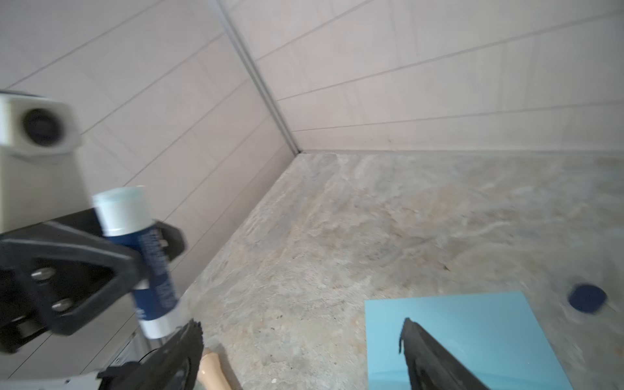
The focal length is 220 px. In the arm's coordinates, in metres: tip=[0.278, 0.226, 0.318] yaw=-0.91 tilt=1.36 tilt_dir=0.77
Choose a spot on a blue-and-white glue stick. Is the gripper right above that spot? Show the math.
Blue-and-white glue stick: pixel (122, 210)
Going straight down, the gripper lands: below the image
Error right in the image ~ -0.079 m
Error up in the image ~ 0.056 m
Image right, in the arm's axes = (cos(yaw), sin(yaw)) = (cos(-0.91), sin(-0.91)) = (0.614, -0.790)
Image up, in the arm's axes = (-sin(yaw), cos(yaw)) = (0.790, 0.614)
Move = error right * image right + error up * image up = -0.079 * (0.614, -0.790) + 0.056 * (0.790, 0.614) = (-0.004, 0.097) m
Target = tip + move = (0.278, 0.226) + (-0.004, 0.097) = (0.274, 0.323) m
Length of the move = sqrt((-0.004)**2 + 0.097**2) = 0.097 m
Lined up (within 0.02 m)? 0.097 >= 0.02, so no
